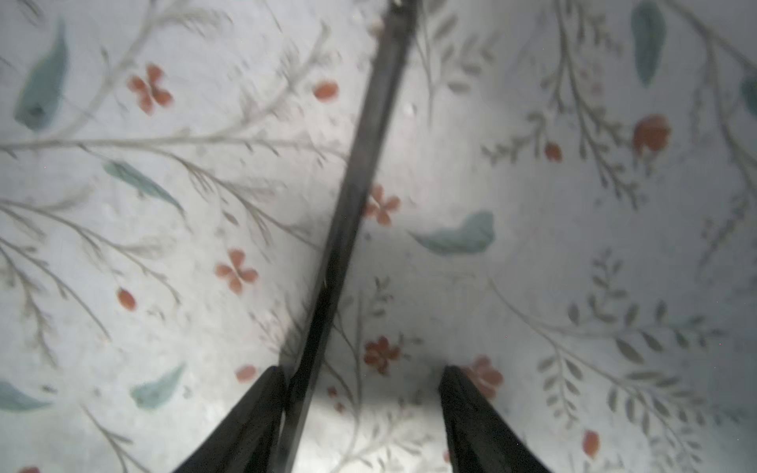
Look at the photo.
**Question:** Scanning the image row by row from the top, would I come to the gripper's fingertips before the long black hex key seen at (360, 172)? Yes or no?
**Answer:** no

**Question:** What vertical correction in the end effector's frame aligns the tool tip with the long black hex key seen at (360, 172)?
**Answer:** 6.4 centimeters up

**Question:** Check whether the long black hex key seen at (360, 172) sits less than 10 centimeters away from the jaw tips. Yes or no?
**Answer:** yes

